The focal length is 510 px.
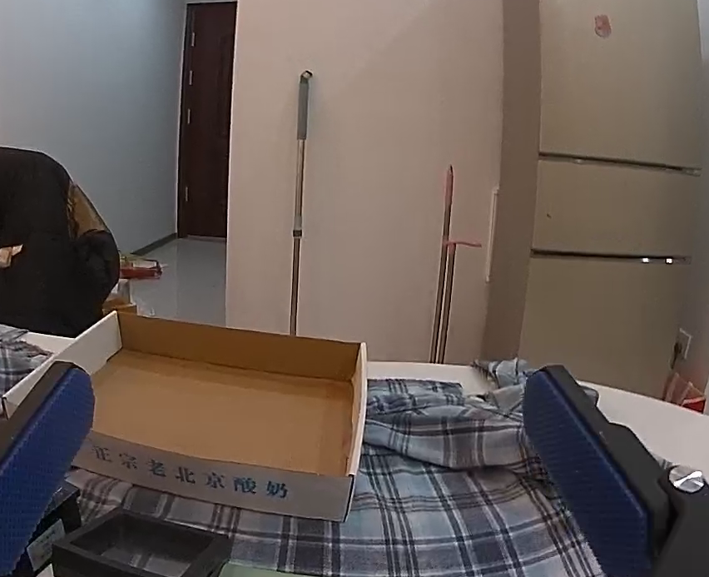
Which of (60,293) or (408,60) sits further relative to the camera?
(408,60)

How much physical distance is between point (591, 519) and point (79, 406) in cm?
10.2

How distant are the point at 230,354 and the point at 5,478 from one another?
39.7 cm

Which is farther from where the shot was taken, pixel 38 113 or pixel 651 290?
pixel 38 113

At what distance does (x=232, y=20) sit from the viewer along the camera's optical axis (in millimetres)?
3937

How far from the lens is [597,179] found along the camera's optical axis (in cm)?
120.5

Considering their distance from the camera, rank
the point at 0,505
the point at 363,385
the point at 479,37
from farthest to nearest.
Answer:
the point at 479,37, the point at 363,385, the point at 0,505

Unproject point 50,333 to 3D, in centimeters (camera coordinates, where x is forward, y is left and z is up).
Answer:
(137.8, 92.8, -16.6)

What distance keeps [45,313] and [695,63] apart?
6.648 ft

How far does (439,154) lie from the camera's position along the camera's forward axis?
1673 mm

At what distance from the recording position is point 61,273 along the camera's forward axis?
1.350 m

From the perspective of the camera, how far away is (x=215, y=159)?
425.6cm

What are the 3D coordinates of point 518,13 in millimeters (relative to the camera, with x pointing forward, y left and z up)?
(1319, -515, 800)

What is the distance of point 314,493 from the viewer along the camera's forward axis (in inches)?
11.18

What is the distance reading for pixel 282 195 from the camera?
1.734 meters

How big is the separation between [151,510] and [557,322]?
1.239 m

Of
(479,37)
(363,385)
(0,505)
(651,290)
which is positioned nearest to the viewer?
(0,505)

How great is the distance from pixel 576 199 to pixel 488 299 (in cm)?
60.1

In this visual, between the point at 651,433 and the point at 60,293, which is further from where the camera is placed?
the point at 60,293

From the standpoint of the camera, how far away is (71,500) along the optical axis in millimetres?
236

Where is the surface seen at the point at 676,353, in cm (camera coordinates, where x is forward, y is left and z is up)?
(160.3, -118.4, -27.5)

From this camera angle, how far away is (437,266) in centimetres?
176.5

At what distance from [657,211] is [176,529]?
137.9 cm
